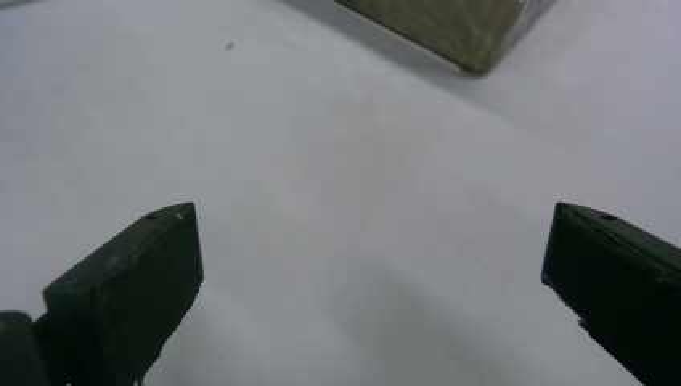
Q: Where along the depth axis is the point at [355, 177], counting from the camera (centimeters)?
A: Roughly 16.5 cm from the viewpoint.
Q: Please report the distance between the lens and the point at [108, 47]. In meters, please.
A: The point at [108, 47] sits about 0.209 m away.
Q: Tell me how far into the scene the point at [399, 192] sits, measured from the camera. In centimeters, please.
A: Roughly 16.2 cm.
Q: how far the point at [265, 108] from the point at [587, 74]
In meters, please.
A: They're about 0.184 m apart.
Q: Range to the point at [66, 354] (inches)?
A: Looks like 2.2 in.
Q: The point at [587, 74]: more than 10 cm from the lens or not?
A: Yes
